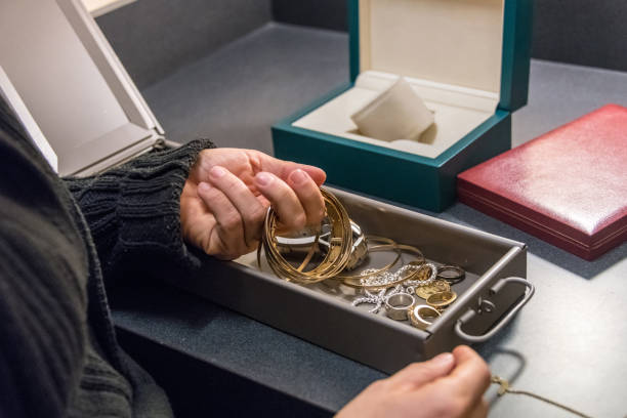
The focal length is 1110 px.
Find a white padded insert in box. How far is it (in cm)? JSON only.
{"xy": [435, 99], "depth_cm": 108.0}
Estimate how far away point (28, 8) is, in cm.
100.5
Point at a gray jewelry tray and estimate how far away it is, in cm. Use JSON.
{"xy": [371, 329], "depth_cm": 75.0}
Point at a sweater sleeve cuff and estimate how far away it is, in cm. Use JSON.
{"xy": [155, 206], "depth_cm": 81.5}
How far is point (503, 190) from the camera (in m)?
0.920
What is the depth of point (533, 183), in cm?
92.2
